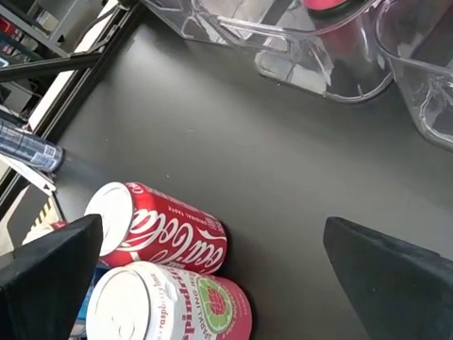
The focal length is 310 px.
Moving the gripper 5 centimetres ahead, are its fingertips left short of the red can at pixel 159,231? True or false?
true
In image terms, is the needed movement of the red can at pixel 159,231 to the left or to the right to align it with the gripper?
right
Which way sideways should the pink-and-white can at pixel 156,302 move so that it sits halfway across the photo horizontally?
right
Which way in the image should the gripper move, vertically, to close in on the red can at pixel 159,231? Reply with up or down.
down
